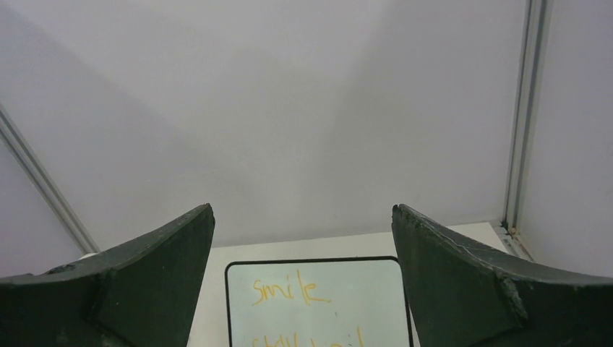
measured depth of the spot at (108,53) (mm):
683
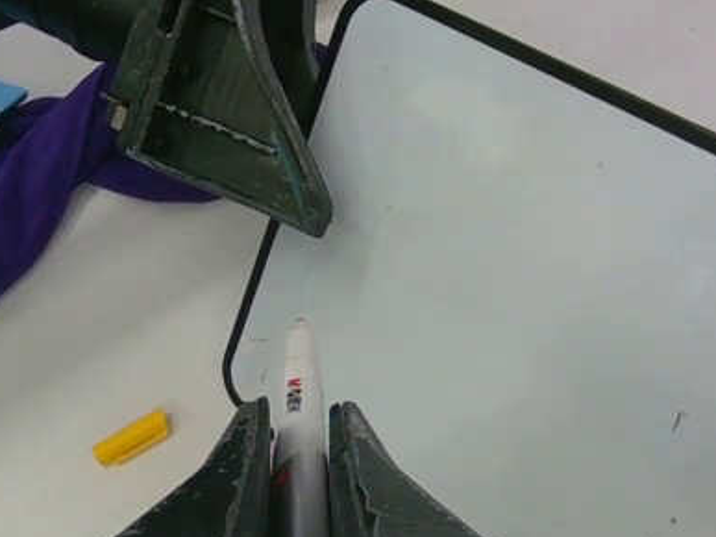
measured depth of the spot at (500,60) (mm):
291
